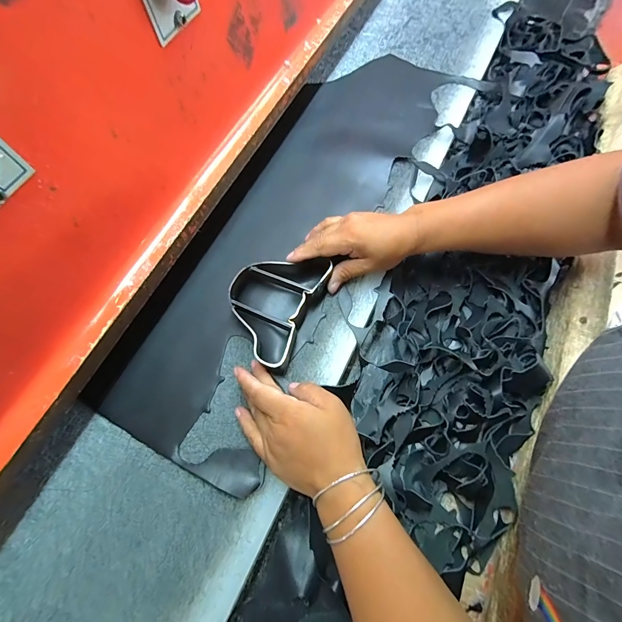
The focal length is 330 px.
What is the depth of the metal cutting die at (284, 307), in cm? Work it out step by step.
Edges: (327, 258), (273, 373)
Real span ~ 14.7 cm
Span in the image = sqrt((327 - 273)**2 + (373 - 258)**2) = 127 px
Depth = focal length * real span / span in the image = 330 * 14.7 / 127 = 38.2 cm
